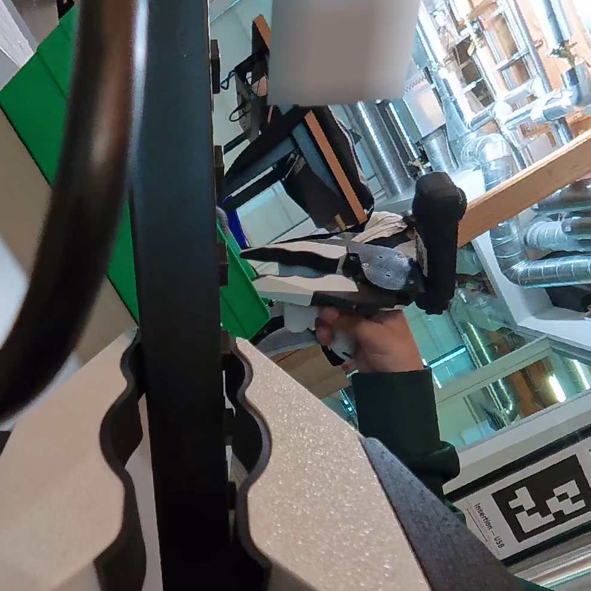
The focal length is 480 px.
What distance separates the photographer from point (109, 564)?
59 millimetres

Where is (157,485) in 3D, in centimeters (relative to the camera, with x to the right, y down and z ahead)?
(-3.5, 4.8, 11.1)

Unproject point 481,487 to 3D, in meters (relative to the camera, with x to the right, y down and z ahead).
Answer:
(0.327, 0.355, 0.901)

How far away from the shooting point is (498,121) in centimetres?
435.1

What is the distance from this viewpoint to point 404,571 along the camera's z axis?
6.7cm

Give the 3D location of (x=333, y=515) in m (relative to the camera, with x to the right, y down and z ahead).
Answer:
(0.006, 0.036, 0.075)

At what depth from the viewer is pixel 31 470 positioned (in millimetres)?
73

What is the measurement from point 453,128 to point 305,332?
4.881 m

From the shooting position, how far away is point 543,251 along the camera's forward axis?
453.6 cm

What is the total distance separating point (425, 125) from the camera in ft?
18.339

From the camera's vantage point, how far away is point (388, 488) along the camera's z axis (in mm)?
83

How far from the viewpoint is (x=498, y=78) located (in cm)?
465.0

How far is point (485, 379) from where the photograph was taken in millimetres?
4220
